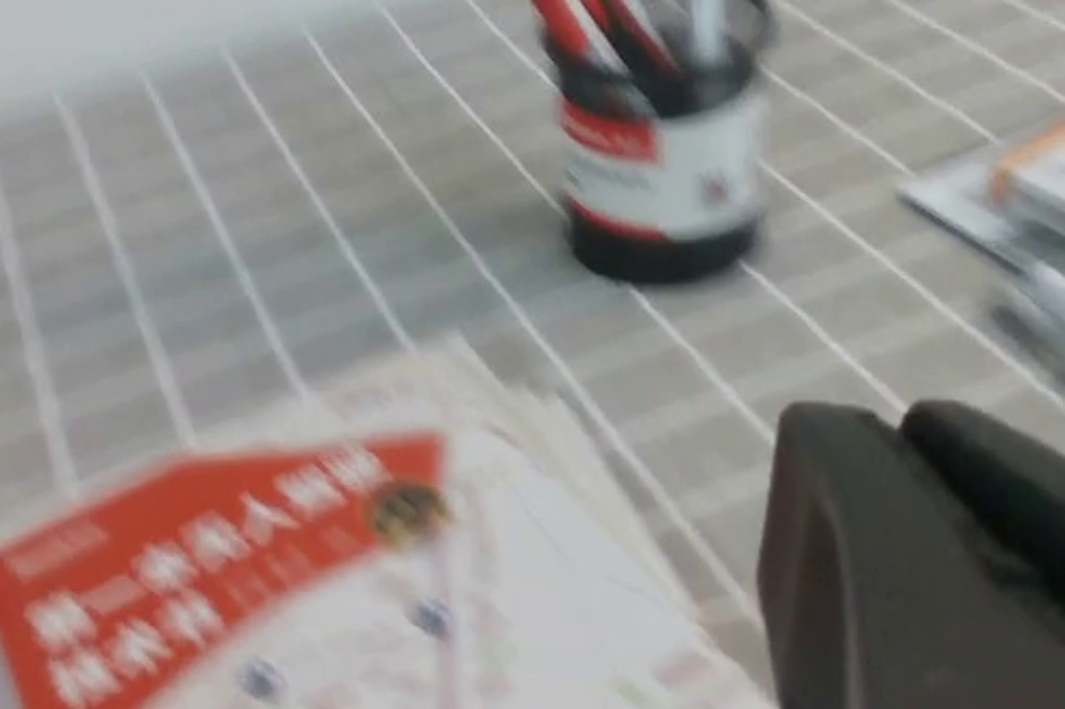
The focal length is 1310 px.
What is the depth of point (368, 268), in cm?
56.8
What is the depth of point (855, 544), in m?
0.09
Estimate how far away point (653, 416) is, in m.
0.47
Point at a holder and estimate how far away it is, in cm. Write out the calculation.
Pixel: (661, 177)
Opposite edges: (567, 146), (761, 122)
Size in the image = sqrt((761 - 567)^2 + (146 - 122)^2) = 195 px
Real size: about 7.5 cm
Depth = focal length * real size / size in the image = 1310 * 7.5 / 195 = 50.4 cm
